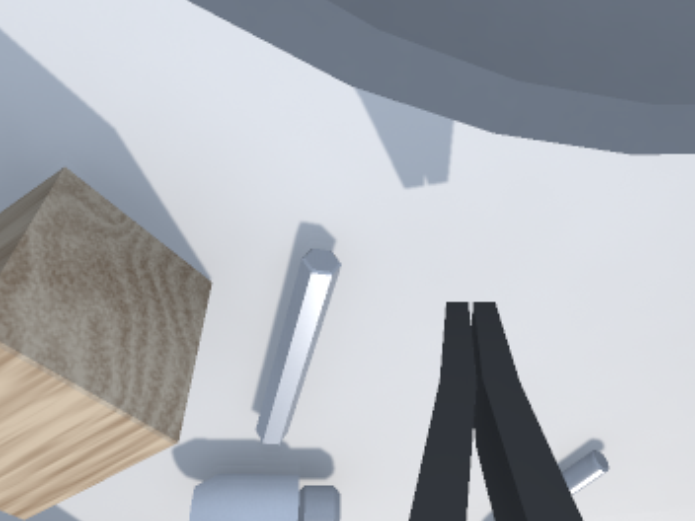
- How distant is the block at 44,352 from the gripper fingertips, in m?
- 0.079 m
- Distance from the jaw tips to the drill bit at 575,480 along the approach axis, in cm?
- 3.8 cm
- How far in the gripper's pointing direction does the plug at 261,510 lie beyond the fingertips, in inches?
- 0.6 in
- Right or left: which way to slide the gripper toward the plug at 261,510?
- left
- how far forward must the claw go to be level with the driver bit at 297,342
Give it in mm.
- 17 mm
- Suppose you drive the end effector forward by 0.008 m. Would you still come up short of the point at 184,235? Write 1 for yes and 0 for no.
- 1
